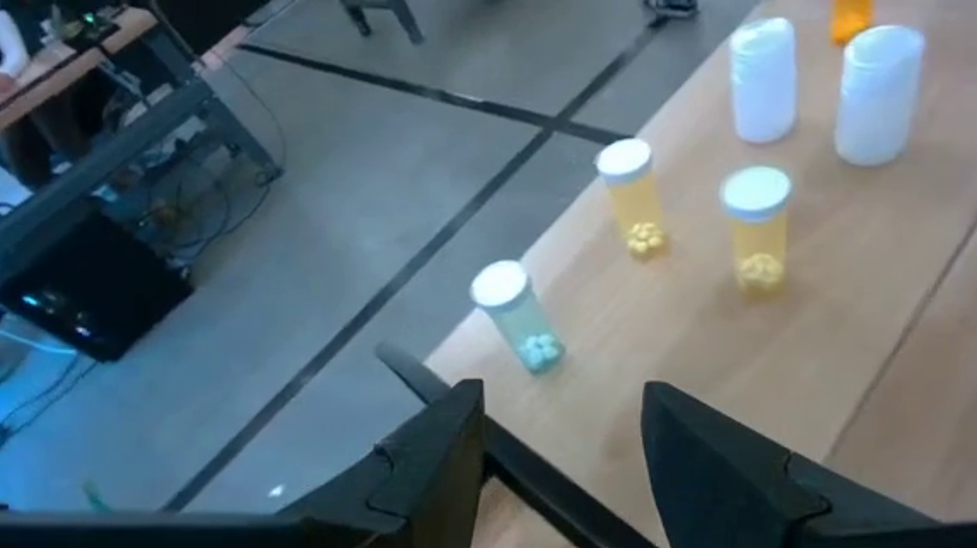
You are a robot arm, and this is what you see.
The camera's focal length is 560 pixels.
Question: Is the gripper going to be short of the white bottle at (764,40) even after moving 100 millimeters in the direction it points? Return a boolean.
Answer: true

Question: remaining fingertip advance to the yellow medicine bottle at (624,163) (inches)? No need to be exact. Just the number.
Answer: 7

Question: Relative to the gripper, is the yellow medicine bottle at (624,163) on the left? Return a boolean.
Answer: false

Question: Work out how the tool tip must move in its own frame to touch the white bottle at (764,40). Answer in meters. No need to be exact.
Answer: 0.12 right; 0.09 up; 0.22 forward

